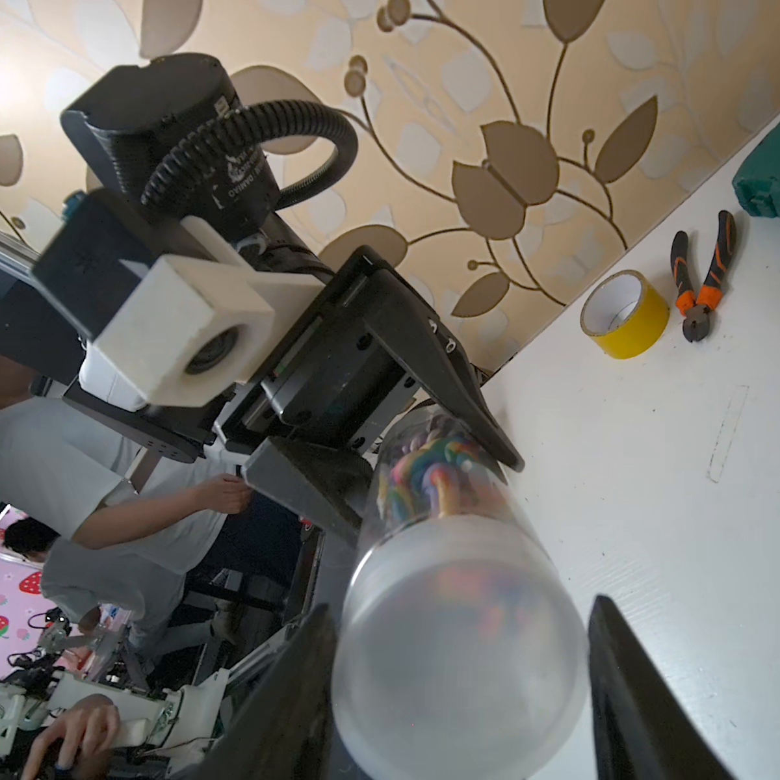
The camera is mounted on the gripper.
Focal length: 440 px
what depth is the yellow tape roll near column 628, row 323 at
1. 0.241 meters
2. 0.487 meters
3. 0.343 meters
2

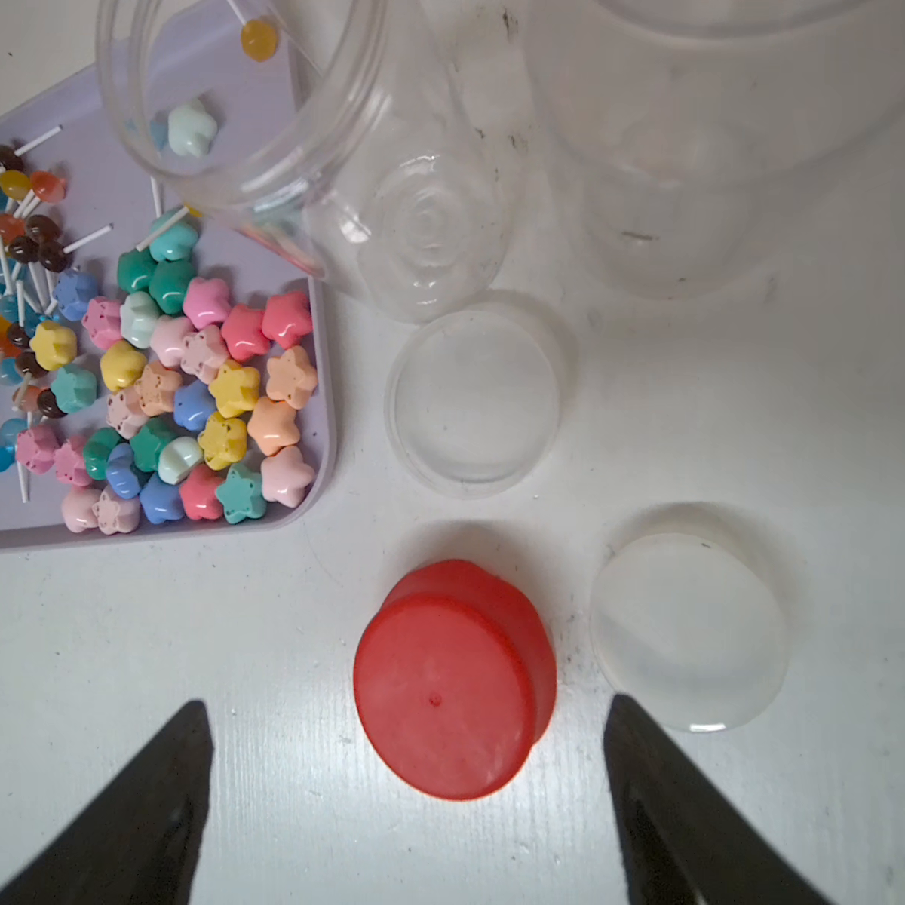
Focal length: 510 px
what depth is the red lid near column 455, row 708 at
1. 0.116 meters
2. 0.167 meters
2

